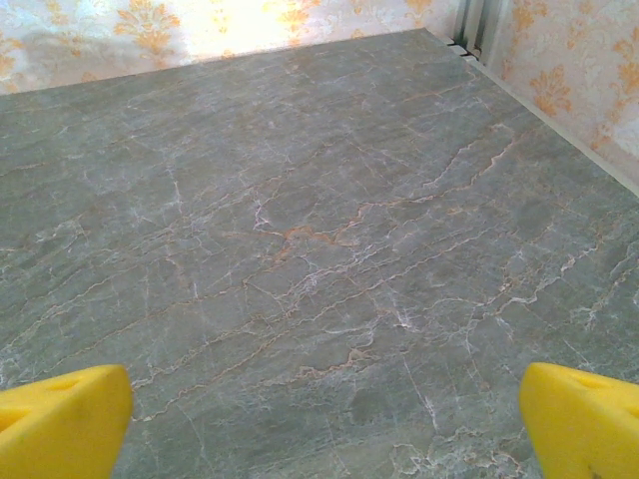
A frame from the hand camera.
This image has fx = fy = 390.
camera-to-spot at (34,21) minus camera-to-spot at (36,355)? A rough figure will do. The depth of the spot at (34,21) exceeds that of the spot at (36,355) by 0.17 meters.
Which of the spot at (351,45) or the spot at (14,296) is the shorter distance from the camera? In the comparison between the spot at (351,45) and the spot at (14,296), the closer to the camera is the spot at (14,296).
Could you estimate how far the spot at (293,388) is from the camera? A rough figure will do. The spot at (293,388) lies at roughly 0.17 meters from the camera.
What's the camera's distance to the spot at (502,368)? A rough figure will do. The spot at (502,368) has a depth from the camera of 0.17 meters.
